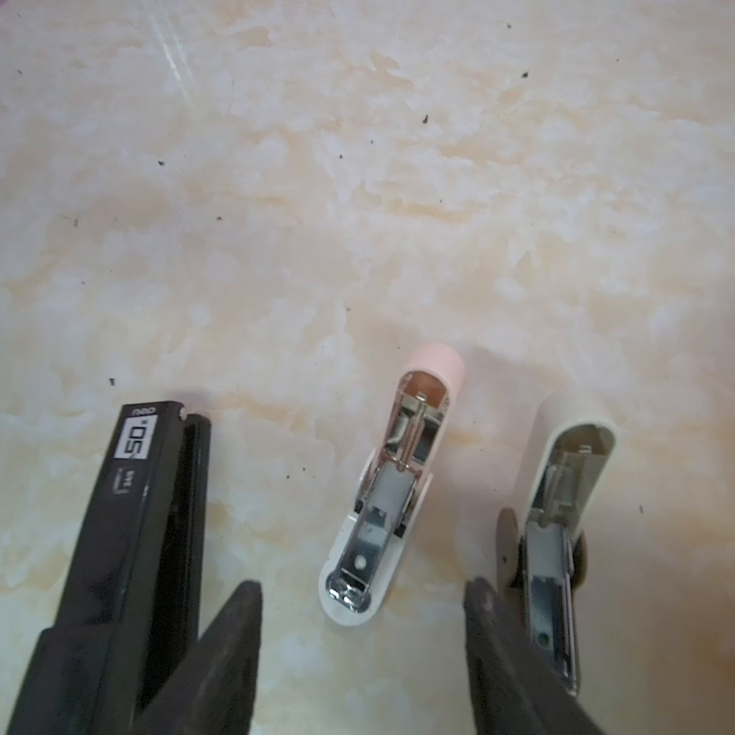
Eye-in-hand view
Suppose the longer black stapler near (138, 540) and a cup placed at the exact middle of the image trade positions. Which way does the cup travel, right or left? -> left
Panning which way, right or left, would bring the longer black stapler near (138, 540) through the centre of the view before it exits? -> left
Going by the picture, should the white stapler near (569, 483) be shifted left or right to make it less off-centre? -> left
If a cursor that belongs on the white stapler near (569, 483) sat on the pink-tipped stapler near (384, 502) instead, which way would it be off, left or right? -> left
